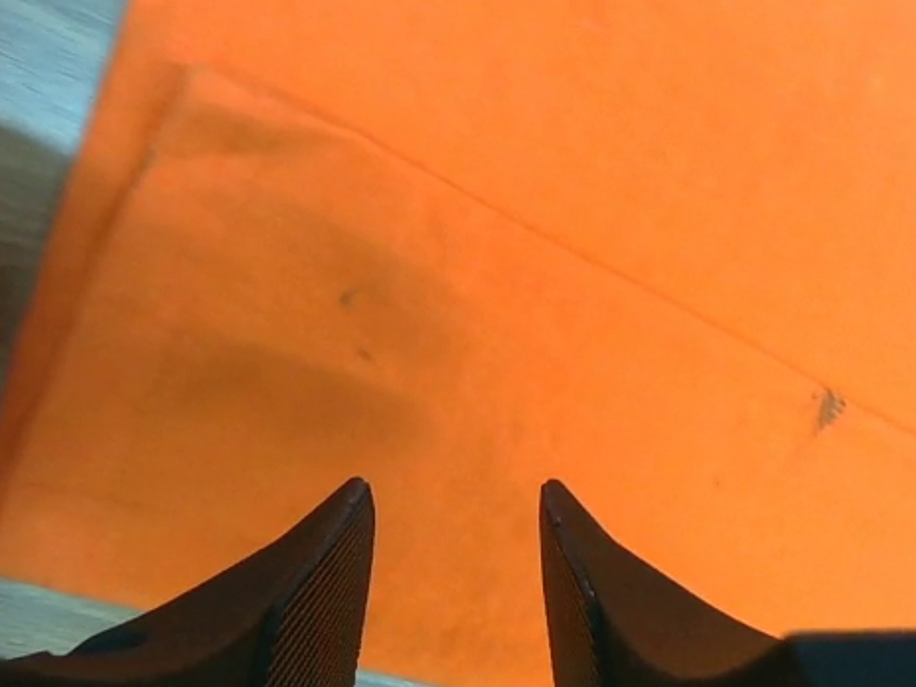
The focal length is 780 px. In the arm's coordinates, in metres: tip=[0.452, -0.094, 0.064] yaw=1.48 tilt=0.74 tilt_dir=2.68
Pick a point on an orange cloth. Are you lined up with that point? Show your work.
Orange cloth: at (784, 162)
Going straight down, the gripper lands at: (400, 440)
Error right in the image: about 0.107 m
Error up in the image: about 0.069 m
Image right, in the arm's axes = (cos(yaw), sin(yaw)) = (cos(1.48), sin(1.48)) = (0.091, 0.996)
Image up, in the arm's axes = (-sin(yaw), cos(yaw)) = (-0.996, 0.091)
Move = error right * image right + error up * image up = 0.107 * (0.091, 0.996) + 0.069 * (-0.996, 0.091) = (-0.059, 0.113) m
Goal = tip + move = (0.452, -0.094) + (-0.059, 0.113) = (0.393, 0.019) m
Length of the move = sqrt((-0.059)^2 + 0.113^2) = 0.127 m
Lined up (within 0.02 m)? 0.127 >= 0.02, so no
